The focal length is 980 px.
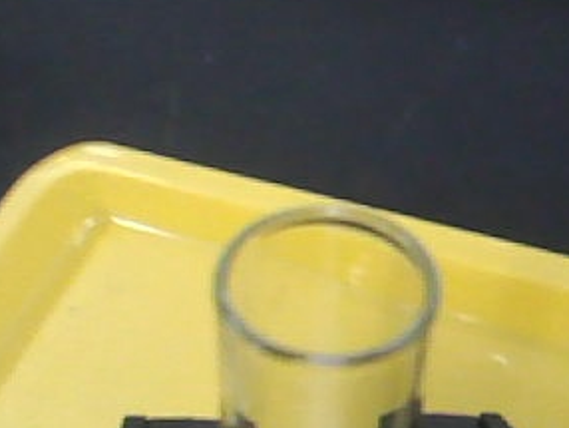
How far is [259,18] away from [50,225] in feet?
0.532

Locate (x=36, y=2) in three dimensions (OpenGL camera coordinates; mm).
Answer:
(-148, 127, -597)

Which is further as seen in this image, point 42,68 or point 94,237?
point 42,68

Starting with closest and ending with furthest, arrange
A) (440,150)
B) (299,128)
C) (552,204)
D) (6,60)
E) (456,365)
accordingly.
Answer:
(456,365) < (552,204) < (440,150) < (299,128) < (6,60)

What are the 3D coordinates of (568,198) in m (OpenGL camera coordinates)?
(0.117, 0.007, -0.405)

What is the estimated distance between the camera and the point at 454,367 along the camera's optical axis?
0.371 metres

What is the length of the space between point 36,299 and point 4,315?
0.052 ft

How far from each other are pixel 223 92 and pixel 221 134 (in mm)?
29

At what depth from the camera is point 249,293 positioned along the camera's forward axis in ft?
0.328

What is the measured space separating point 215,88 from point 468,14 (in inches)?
5.21

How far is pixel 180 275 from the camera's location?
440 mm

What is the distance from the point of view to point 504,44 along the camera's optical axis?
468mm

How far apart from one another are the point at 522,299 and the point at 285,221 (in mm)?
270

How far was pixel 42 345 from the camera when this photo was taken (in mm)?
440

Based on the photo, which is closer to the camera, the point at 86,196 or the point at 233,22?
the point at 86,196

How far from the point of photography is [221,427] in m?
0.098

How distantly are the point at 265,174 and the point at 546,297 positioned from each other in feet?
0.518

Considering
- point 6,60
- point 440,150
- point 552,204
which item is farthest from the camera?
point 6,60

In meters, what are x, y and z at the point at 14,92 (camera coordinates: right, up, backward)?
(-0.149, 0.067, -0.552)

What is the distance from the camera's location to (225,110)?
496mm

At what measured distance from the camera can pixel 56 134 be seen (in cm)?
52.1

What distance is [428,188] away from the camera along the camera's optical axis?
0.428 m

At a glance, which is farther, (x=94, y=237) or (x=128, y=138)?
(x=128, y=138)
